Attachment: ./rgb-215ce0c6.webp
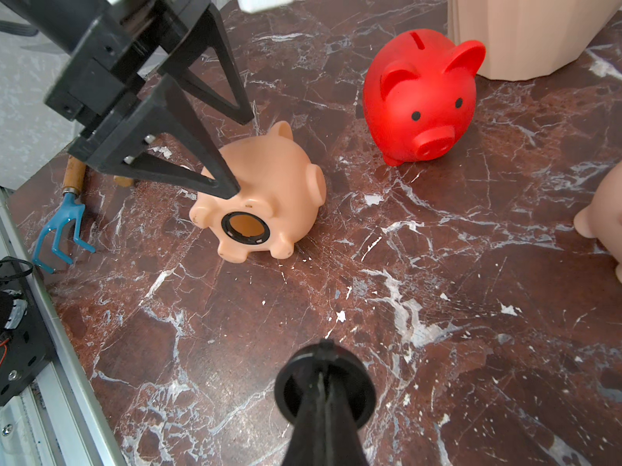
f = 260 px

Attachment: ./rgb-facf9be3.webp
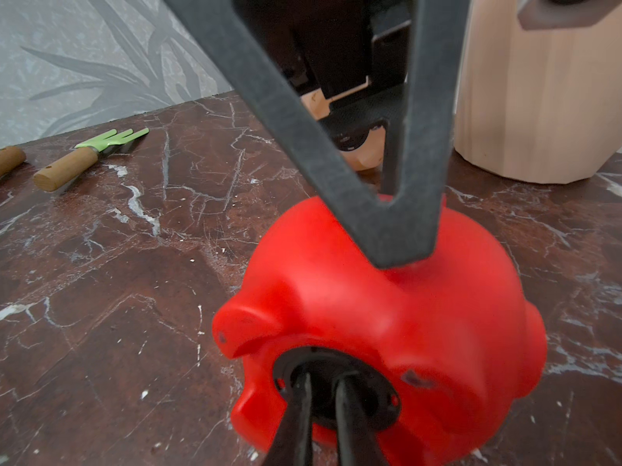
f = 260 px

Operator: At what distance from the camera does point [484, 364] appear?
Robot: 2.7 in.
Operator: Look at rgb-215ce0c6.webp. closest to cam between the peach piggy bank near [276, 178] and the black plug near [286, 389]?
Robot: The black plug.
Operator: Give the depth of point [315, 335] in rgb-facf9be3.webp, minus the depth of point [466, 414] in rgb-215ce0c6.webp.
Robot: -4.7 in.
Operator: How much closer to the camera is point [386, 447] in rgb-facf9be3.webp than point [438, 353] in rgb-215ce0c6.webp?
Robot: 5.2 in.
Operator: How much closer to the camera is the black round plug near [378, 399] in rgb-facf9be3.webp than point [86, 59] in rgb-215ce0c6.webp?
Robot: 2.1 in.
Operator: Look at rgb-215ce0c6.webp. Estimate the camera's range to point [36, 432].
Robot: 11.1 in.
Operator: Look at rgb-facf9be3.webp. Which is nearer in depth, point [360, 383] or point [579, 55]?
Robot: Point [360, 383].
